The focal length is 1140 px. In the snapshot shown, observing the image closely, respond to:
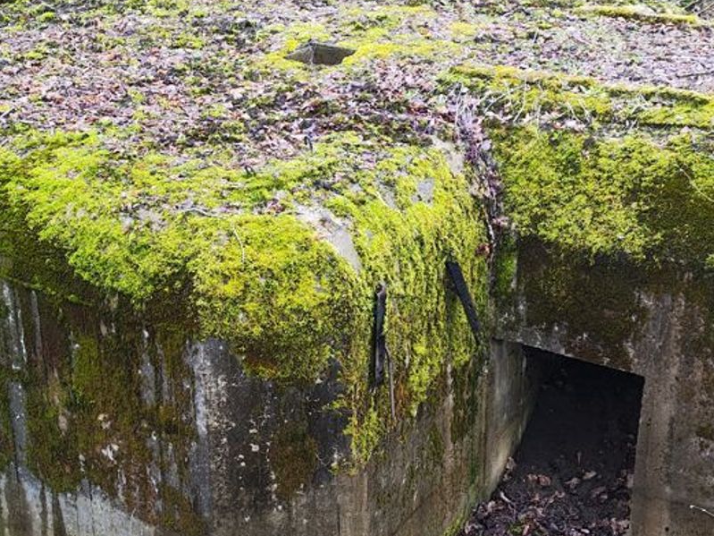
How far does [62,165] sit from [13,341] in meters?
0.92

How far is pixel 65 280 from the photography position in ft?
17.2

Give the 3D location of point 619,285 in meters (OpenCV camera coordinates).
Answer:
(1.35, 0.09, 6.06)

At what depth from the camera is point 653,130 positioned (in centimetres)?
619

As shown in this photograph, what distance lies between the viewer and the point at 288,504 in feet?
17.5

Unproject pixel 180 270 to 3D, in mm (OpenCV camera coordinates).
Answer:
(-789, 12, 4996)

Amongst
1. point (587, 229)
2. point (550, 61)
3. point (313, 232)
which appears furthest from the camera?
point (550, 61)

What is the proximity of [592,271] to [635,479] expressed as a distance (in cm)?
121

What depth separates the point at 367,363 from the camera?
17.4ft

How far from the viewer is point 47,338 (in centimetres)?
542

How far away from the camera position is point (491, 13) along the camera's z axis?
8.40 m

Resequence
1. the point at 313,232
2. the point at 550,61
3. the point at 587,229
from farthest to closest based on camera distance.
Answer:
the point at 550,61, the point at 587,229, the point at 313,232

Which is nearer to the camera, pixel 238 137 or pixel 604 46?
pixel 238 137

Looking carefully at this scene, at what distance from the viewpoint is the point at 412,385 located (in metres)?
5.68

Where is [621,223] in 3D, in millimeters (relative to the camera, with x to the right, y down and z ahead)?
(1352, -230, 6033)

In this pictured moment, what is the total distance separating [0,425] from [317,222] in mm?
2059

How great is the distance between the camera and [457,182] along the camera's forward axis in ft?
20.3

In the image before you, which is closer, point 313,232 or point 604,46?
point 313,232

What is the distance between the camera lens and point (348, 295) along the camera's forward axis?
513cm

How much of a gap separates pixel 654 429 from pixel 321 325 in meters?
2.20

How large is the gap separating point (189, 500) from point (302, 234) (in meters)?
1.37

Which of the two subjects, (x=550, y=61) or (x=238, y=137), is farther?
(x=550, y=61)

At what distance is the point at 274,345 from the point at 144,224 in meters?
0.85
